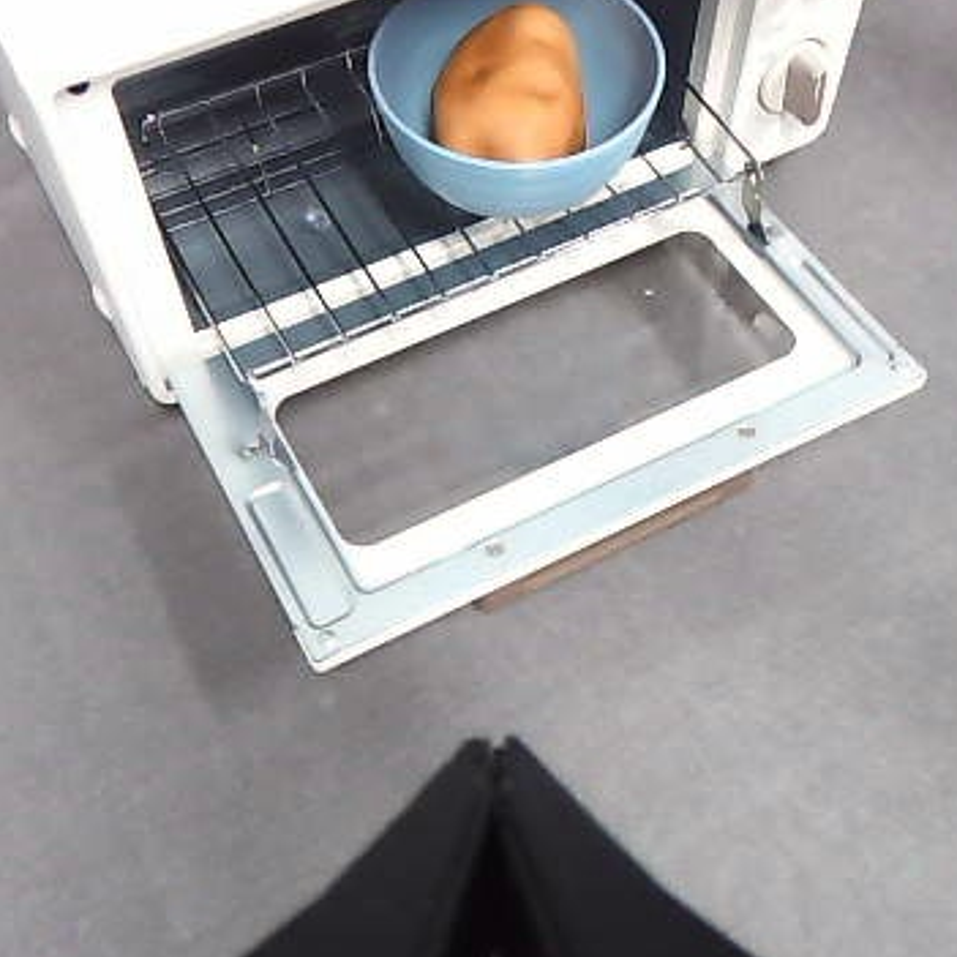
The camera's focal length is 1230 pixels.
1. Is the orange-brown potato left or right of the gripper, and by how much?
Right: 0.7 cm.
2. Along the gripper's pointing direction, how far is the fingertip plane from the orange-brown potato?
44.1 cm.
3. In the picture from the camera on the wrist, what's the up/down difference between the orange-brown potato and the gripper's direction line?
Up: 5.7 cm.
